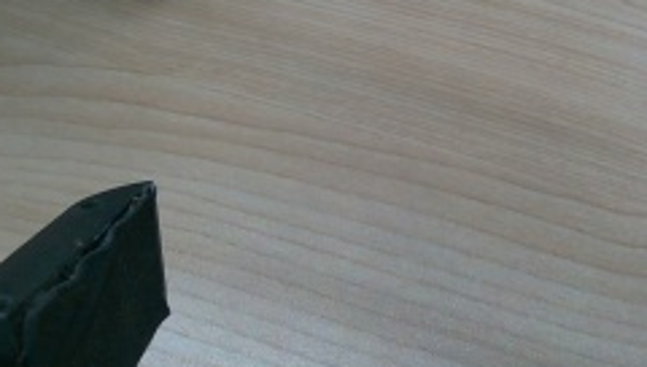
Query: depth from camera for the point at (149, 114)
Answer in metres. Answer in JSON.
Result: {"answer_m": 0.188}
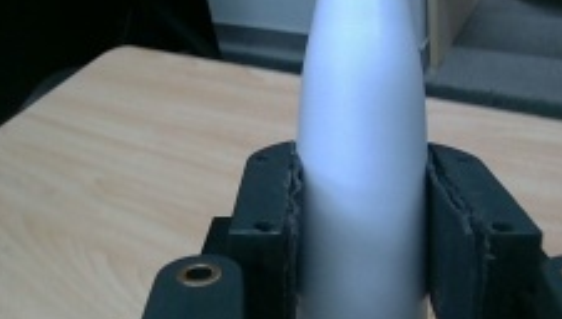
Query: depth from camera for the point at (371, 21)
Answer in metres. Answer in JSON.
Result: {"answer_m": 0.093}
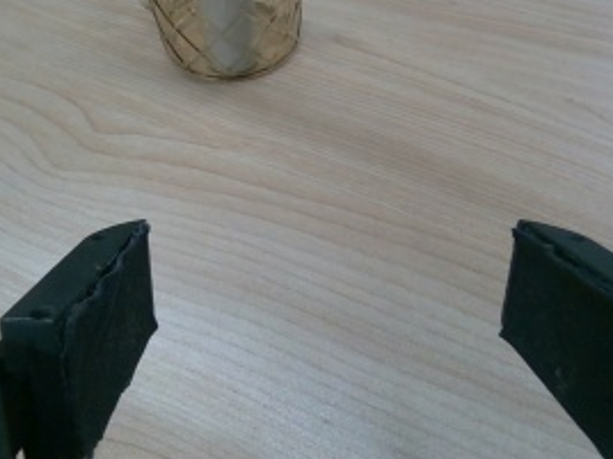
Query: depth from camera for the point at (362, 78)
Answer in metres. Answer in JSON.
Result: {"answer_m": 0.241}
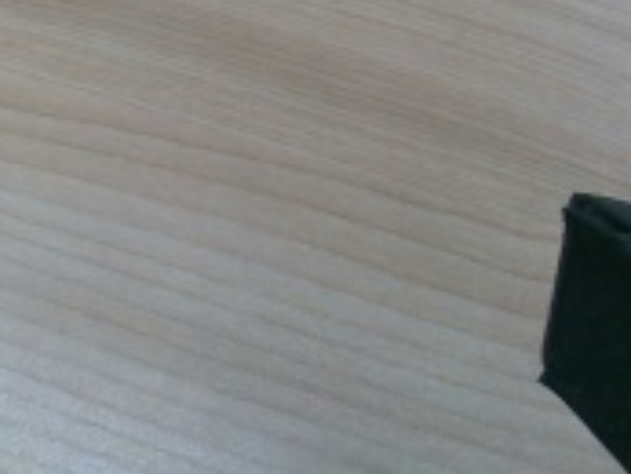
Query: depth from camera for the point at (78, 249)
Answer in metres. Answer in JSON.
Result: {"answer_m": 0.164}
